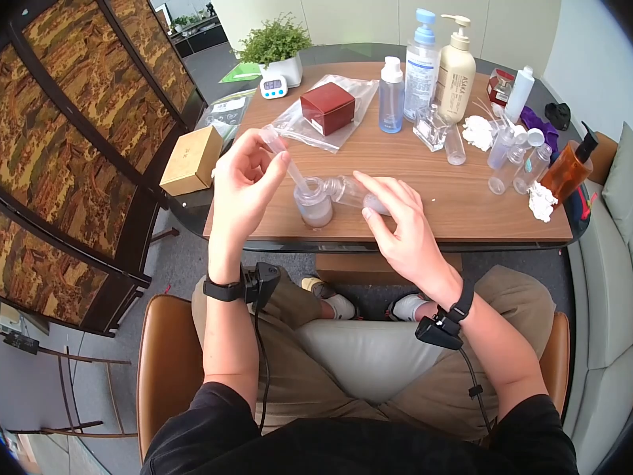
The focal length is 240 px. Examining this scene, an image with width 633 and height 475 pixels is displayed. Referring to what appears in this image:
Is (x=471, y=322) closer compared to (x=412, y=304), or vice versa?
(x=471, y=322)

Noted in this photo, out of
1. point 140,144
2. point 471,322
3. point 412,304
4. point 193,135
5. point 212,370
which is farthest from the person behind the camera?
point 140,144

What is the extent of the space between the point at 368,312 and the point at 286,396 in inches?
21.03

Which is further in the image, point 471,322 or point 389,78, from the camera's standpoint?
point 389,78

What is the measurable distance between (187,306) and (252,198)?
1.164 feet

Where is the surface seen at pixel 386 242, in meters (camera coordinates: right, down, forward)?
(0.089, 0.007, 0.301)

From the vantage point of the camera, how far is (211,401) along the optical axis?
0.25 metres

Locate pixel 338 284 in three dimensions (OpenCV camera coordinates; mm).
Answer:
(89, 194, 983)

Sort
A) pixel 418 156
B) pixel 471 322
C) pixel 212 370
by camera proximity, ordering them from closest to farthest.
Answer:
pixel 471 322 → pixel 212 370 → pixel 418 156

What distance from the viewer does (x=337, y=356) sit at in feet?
1.78

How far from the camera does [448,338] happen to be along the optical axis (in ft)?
0.90

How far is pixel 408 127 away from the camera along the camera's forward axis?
0.45 m

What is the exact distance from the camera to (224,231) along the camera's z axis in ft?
0.85

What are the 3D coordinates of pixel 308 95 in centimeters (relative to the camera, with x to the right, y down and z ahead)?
(-1.4, -27.9, 42.0)

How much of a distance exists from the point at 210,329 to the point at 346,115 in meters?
0.46

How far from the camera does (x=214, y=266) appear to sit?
11.11 inches

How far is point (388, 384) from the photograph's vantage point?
501 mm

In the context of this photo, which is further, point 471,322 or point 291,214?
point 291,214

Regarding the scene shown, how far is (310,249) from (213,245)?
259 millimetres

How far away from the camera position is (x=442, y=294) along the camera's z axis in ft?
0.92

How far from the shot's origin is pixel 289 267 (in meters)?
1.06

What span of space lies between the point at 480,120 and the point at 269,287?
0.53m

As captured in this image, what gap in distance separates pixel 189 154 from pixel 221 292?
1.177ft
